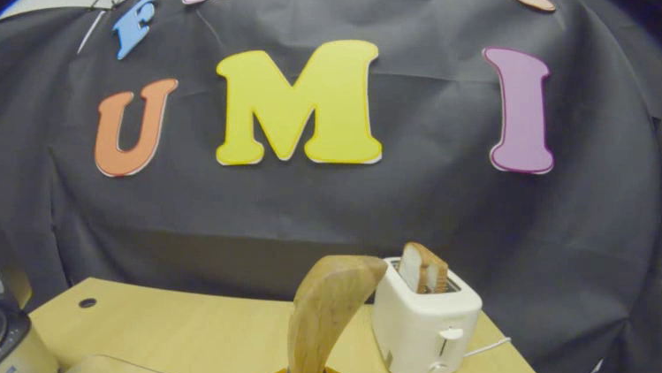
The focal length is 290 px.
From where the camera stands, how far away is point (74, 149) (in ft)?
2.306

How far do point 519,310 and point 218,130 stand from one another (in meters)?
0.842

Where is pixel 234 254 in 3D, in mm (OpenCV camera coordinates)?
(-218, 166, 617)

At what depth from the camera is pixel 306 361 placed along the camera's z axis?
9.7cm

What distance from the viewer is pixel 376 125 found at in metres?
0.550

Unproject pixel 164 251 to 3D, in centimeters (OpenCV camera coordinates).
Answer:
(-43.0, 16.8, 65.1)

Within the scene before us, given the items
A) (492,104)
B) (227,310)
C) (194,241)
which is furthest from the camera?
(194,241)

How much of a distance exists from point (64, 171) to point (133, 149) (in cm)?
38.3

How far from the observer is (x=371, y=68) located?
1.816 ft

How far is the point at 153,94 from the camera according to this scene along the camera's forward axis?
68.2 cm

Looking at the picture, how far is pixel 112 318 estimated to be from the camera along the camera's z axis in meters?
0.458

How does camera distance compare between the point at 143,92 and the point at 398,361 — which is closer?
the point at 398,361

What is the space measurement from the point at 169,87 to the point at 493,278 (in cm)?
97.0

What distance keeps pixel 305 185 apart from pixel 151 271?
52.0cm

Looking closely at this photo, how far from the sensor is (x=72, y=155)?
702mm

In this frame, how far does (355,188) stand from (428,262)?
0.214 meters

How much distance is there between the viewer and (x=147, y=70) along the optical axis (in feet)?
2.280

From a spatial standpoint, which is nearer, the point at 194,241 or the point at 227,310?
the point at 227,310

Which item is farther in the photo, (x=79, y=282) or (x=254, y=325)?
(x=79, y=282)

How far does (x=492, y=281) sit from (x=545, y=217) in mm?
208

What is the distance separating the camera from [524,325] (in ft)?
1.688

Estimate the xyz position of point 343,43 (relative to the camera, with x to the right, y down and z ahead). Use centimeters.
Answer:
(3.5, -35.9, 56.6)

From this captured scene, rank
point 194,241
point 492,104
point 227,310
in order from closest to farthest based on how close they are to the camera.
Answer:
1. point 492,104
2. point 227,310
3. point 194,241
